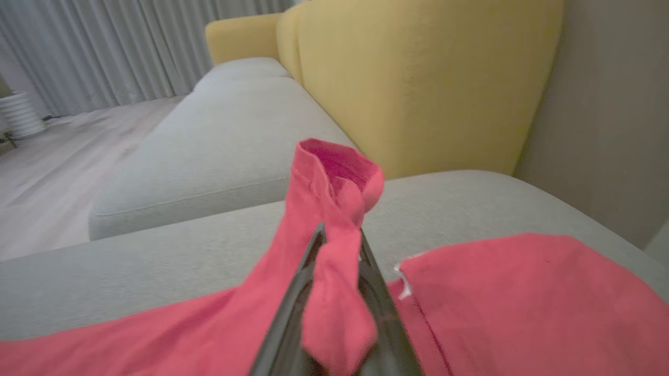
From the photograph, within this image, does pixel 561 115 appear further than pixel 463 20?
Yes

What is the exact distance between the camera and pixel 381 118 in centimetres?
49.1

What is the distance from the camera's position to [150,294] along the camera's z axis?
0.22 meters

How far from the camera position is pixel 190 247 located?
0.920ft

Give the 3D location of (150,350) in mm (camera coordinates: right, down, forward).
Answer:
(-119, 91, 161)

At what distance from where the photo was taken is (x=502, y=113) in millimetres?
450

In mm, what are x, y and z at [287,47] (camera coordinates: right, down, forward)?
(-285, -975, 1538)

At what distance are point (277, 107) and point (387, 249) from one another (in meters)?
0.66

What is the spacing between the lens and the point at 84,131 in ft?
7.06

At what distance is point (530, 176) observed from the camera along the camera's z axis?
0.53 m

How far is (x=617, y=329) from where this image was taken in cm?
14.0

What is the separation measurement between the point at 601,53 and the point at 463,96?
218 millimetres

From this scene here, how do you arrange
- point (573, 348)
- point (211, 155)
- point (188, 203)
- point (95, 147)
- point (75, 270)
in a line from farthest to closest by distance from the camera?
point (95, 147) → point (211, 155) → point (188, 203) → point (75, 270) → point (573, 348)

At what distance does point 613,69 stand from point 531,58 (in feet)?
0.39

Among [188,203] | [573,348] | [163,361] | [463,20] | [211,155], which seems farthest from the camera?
[211,155]

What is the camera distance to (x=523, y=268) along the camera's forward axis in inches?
6.78

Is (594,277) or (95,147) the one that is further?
(95,147)

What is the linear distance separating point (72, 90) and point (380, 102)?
3.89 meters

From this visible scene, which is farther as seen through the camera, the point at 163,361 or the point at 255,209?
the point at 255,209

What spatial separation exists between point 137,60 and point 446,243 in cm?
376.9

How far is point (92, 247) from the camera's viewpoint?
12.02 inches

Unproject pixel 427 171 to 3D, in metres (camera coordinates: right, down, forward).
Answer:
(0.175, -0.072, 0.488)

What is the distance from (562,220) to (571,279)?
164mm
